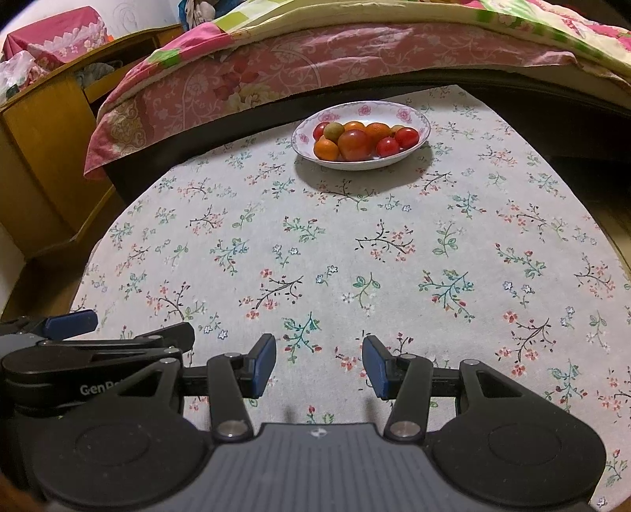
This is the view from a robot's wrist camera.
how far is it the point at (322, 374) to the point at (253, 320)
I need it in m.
Approx. 0.077 m
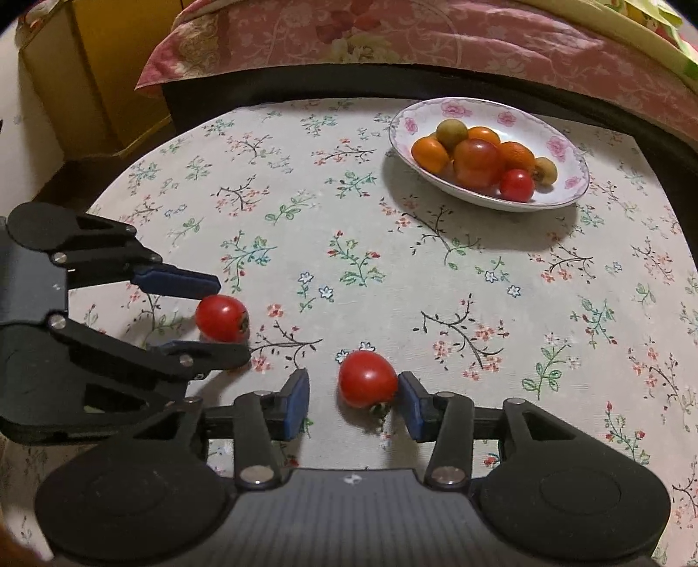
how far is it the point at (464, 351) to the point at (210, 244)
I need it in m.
Approx. 0.200 m
